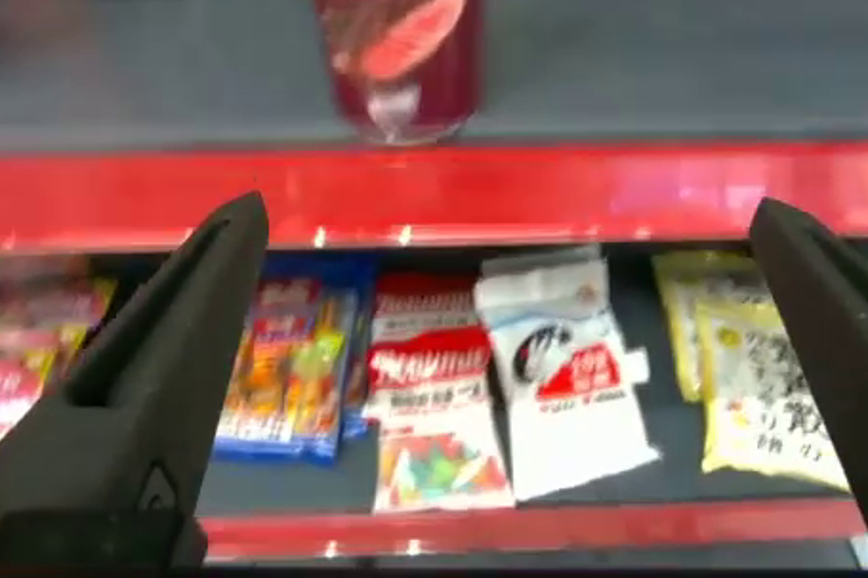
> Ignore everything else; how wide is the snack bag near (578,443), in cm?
12.5 cm
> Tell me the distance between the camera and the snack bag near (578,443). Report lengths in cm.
58.6 cm
